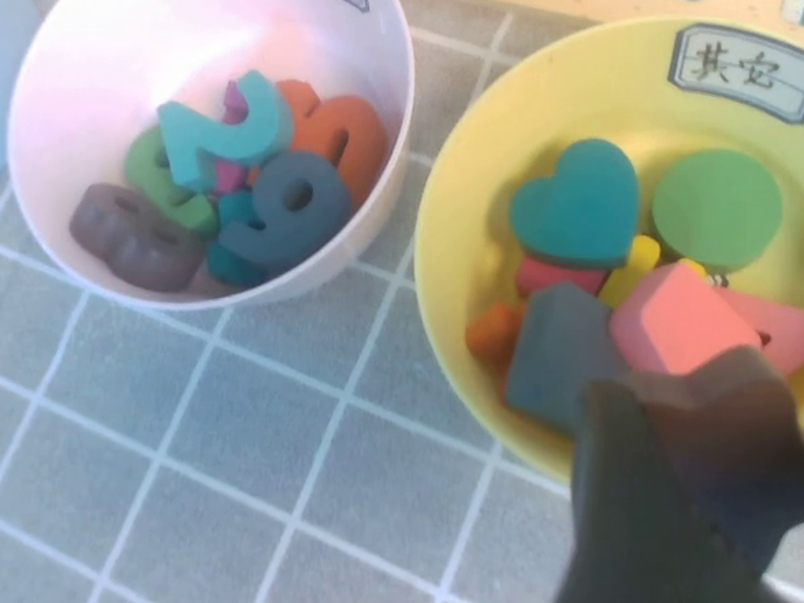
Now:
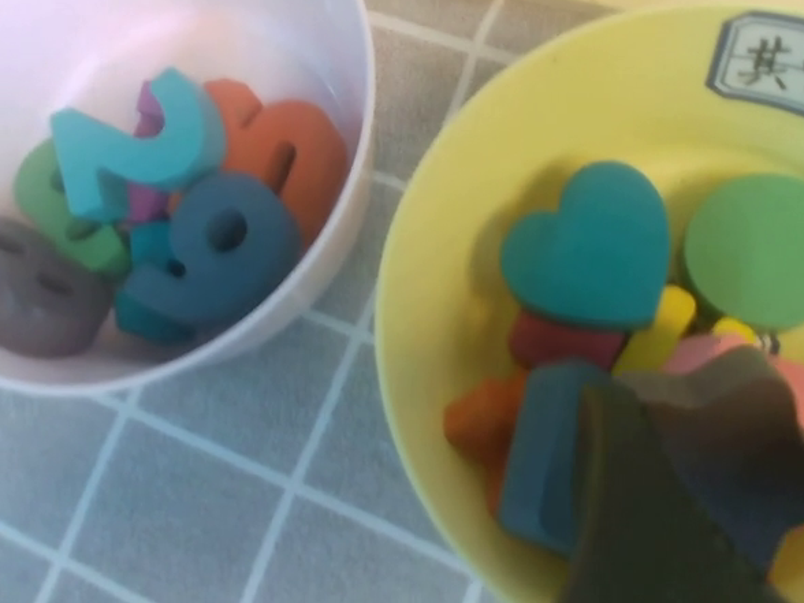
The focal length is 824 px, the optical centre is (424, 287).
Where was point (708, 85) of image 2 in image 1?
[669, 80]
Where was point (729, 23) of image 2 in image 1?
[682, 32]
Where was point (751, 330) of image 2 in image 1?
[703, 269]
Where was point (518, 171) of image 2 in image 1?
[524, 147]
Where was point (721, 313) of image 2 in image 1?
[680, 256]
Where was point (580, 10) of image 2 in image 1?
[573, 23]
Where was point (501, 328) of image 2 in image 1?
[510, 272]
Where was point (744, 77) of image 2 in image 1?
[696, 73]
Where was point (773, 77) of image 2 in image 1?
[717, 73]
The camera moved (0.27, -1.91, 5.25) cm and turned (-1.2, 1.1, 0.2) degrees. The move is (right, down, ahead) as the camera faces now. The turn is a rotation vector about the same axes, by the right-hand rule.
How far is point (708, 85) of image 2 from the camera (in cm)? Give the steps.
In image 1: (669, 80)
Lens distortion: small
With the camera's turn undone = (669, 80) rotated by (1.2, -1.1, -0.2) degrees = (652, 62)
Parallax in x = 652 - 708 = -56 px
Pixels from centre = 652 - 424 = 228 px
Depth = (focal length × move right - pixels from centre × move ahead) / parallax = (824 × 0.27 - 228 × 5.25) / (-56) = (222.48 - 1197) / (-56) = -974.52 / (-56) = 17.4 cm
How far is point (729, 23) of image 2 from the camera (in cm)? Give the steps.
In image 1: (682, 32)
Lens distortion: small
With the camera's turn undone = (682, 32) rotated by (1.2, -1.1, -0.2) degrees = (665, 14)
Parallax in x = 665 - 729 = -64 px
Pixels from centre = 665 - 424 = 241 px
Depth = (focal length × move right - pixels from centre × move ahead) / parallax = (824 × 0.27 - 241 × 5.25) / (-64) = (222.48 - 1265.25) / (-64) = -1042.77 / (-64) = 16.3 cm
